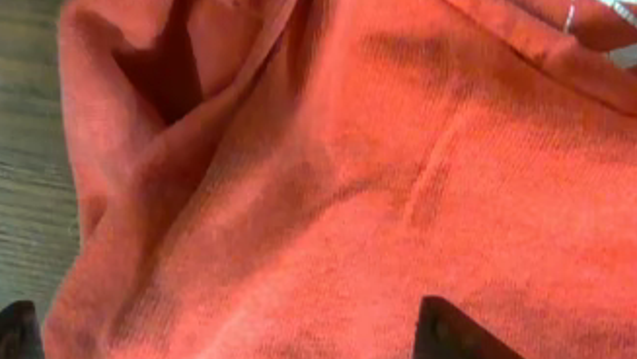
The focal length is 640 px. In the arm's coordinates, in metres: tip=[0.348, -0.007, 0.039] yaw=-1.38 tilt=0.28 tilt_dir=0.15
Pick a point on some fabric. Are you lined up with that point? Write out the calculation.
Fabric: at (458, 20)
Spot straight below the gripper: (226, 262)
Gap right in the picture ≈ 0.046 m
Gap up in the picture ≈ 0.045 m
Picture right, in the arm's axes = (cos(yaw), sin(yaw)) = (cos(-1.38), sin(-1.38)) = (0.190, -0.982)
Picture up, in the arm's axes = (-sin(yaw), cos(yaw)) = (0.982, 0.190)
Move = gap right × picture right + gap up × picture up = 0.046 × (0.190, -0.982) + 0.045 × (0.982, 0.190) = (0.053, -0.037) m
Target = tip + move = (0.348, -0.007) + (0.053, -0.037) = (0.401, -0.044) m
Distance to move = √(0.053² + (-0.037)²) = 0.065 m
Lined up (within 0.02 m)? 0.065 ≥ 0.02, so no
